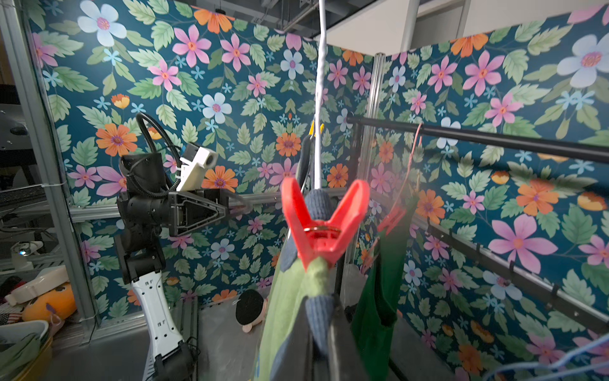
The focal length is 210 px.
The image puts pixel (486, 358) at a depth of 621 mm.
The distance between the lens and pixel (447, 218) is 689 mm.
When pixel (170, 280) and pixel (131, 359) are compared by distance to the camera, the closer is pixel (131, 359).
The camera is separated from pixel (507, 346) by 576 mm.
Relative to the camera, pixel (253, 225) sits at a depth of 891 mm.
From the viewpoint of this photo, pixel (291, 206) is 85 mm away.
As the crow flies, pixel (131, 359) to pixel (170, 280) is 225 mm.
